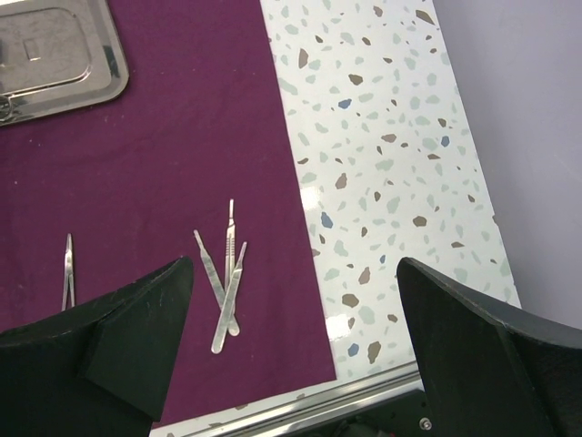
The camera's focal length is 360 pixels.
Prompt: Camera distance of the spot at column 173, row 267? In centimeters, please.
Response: 12.9 cm

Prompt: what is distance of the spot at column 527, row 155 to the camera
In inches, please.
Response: 17.9 in

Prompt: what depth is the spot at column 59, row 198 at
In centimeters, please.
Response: 38.1 cm

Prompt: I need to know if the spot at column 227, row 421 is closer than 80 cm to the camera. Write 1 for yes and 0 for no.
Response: 1

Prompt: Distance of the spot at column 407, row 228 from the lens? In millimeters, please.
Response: 452 mm

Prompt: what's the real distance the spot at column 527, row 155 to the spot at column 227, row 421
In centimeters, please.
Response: 48.3 cm

